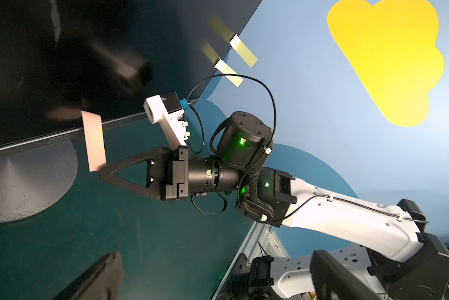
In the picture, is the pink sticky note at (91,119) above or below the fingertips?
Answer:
Above.
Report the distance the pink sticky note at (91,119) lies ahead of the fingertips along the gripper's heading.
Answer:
16.4 centimetres.
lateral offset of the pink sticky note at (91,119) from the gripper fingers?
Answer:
15.3 centimetres left.
